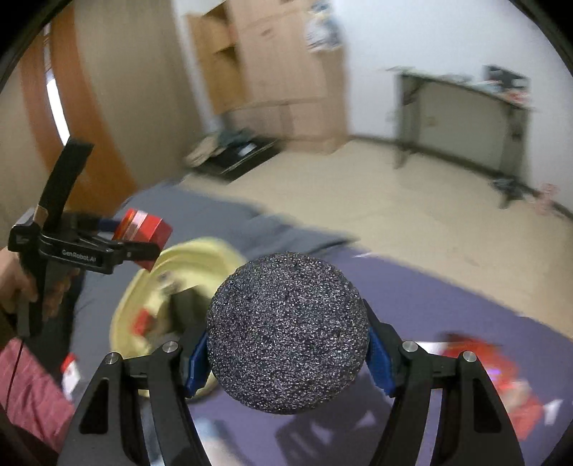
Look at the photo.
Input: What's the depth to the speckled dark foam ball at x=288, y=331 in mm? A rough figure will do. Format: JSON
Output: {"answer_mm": 81}
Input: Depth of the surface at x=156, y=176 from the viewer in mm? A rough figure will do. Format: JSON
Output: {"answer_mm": 1664}
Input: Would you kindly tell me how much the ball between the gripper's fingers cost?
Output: I'm sorry, but the photo can't tell me what the ball cost.
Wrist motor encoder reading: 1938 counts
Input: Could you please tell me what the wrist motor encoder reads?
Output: 1938 counts
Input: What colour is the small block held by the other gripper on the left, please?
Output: The small block on the left is red.
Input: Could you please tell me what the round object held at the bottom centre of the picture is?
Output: A speckled dark ball
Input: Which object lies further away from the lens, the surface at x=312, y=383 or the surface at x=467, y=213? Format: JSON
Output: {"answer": "surface at x=467, y=213"}
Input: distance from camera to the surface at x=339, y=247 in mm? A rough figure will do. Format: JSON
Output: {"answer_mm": 303}
